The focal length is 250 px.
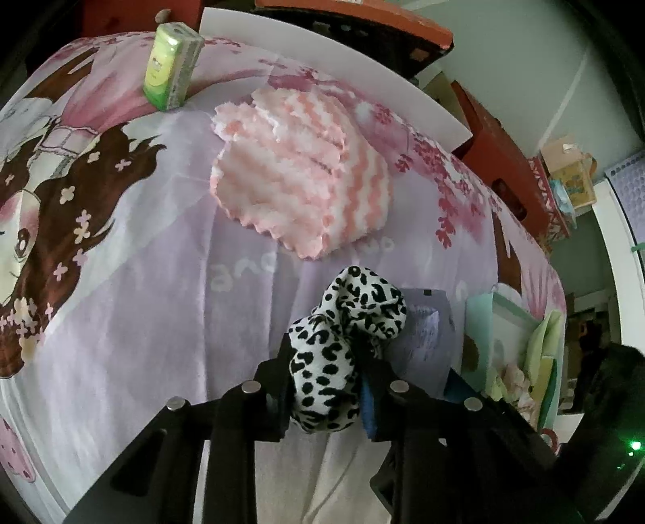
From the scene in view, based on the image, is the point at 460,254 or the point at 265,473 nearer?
the point at 265,473

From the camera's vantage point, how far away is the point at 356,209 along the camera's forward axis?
0.468ft

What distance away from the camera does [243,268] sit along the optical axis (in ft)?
0.413

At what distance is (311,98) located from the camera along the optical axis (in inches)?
5.96

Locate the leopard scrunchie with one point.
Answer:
[343, 334]

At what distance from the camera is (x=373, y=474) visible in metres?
0.122

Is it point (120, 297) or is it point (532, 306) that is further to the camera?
point (532, 306)

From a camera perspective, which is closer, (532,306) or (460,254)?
(460,254)

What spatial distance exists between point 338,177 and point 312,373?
10.4 centimetres

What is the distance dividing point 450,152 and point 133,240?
385 mm

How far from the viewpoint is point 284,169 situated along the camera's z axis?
13.8 cm

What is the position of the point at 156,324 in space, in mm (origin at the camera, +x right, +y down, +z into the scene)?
(-79, 22, 98)

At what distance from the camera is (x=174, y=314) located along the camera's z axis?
104 mm

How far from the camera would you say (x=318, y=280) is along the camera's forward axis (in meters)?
0.144

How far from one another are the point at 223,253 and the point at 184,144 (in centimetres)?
8.2

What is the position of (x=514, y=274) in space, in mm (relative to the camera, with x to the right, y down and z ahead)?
(269, -4, 268)

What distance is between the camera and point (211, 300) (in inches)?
4.49

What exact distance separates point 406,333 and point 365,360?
4.8 cm
